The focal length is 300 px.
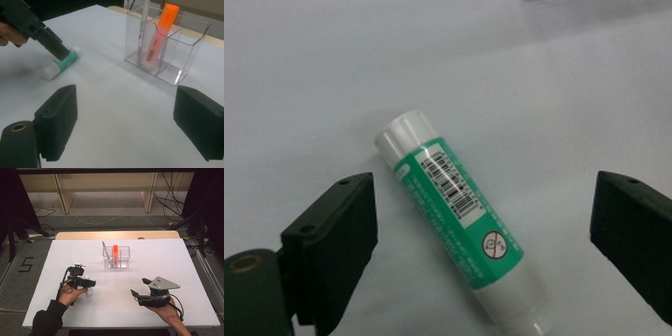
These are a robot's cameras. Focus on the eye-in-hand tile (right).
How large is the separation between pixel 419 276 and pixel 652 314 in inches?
4.34

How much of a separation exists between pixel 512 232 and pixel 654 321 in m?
0.078

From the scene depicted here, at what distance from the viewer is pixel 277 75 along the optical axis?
137 mm

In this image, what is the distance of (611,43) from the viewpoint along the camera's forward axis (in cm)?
17.0

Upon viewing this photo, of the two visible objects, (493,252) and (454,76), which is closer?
(493,252)

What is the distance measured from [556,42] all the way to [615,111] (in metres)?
0.049

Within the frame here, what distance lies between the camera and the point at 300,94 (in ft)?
0.448

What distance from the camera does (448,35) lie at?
155 mm

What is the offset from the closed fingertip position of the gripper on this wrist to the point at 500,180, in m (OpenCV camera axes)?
(0.010, -0.002, 0.028)

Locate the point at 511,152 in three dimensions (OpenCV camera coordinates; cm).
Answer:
(3.1, -0.8, 14.5)

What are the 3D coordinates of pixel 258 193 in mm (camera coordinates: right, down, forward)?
(-76, 10, 124)

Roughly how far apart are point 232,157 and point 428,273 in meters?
0.093

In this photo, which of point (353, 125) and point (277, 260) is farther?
point (353, 125)

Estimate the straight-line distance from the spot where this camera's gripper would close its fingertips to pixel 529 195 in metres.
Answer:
0.037

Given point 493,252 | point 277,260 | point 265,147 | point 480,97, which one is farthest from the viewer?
point 480,97

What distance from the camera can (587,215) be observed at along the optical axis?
0.143m

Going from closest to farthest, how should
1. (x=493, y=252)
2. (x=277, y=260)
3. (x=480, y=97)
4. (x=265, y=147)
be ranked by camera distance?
(x=277, y=260), (x=493, y=252), (x=265, y=147), (x=480, y=97)

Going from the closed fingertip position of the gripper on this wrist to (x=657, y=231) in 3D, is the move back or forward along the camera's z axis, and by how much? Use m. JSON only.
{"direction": "back", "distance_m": 0.044}

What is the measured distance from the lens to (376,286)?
123mm

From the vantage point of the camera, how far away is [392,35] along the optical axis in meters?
0.150

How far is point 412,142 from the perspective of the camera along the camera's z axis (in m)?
0.114

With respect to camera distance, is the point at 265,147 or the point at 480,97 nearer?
the point at 265,147

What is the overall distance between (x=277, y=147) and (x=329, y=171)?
23 mm

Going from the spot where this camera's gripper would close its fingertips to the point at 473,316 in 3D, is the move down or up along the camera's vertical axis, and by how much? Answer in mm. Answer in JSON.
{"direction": "down", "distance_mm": 54}

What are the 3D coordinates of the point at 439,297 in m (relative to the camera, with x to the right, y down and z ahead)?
(-0.004, 0.053, 0.125)

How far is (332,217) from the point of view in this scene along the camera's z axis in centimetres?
7.3

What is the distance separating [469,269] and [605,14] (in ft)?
0.545
